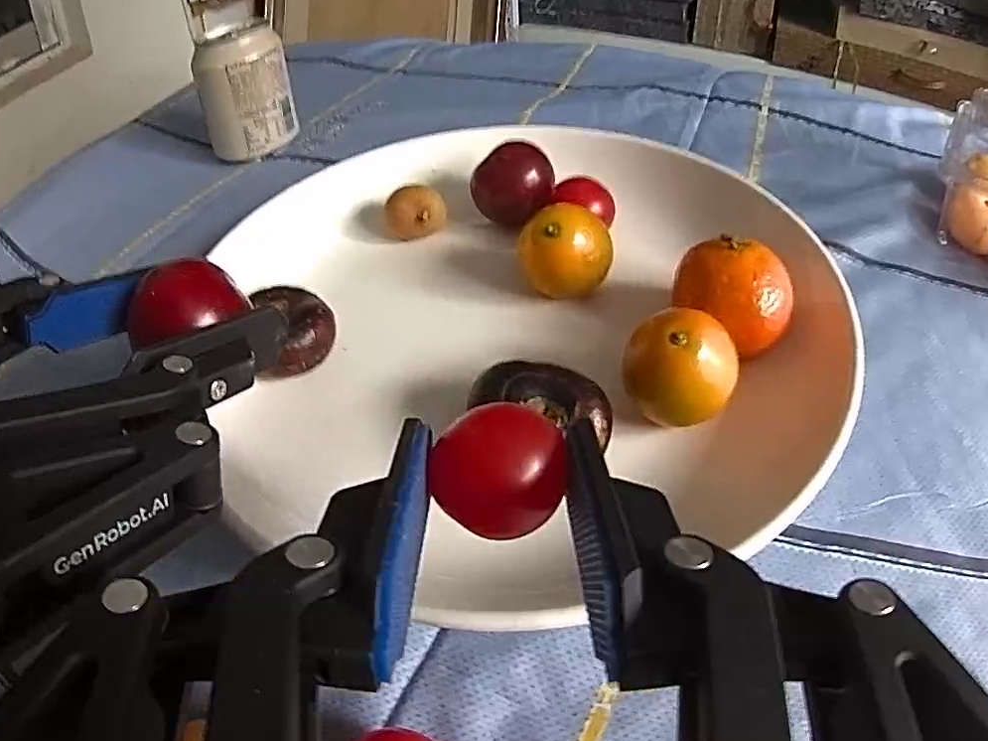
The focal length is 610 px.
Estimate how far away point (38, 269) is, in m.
0.31
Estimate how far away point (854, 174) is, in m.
0.34
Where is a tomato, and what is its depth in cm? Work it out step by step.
Pixel: (500, 469)
Endpoints: (453, 518), (550, 421)
Size in pixels = sqrt((550 - 453)**2 + (518 - 421)**2) = 137 px
True size ~ 2.6 cm
Depth = focal length * true size / size in pixels = 610 * 2.6 / 137 = 11.6 cm
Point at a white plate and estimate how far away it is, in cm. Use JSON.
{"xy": [429, 312], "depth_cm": 25.4}
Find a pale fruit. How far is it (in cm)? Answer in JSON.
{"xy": [975, 219], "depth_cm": 26.2}
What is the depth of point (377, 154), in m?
0.31
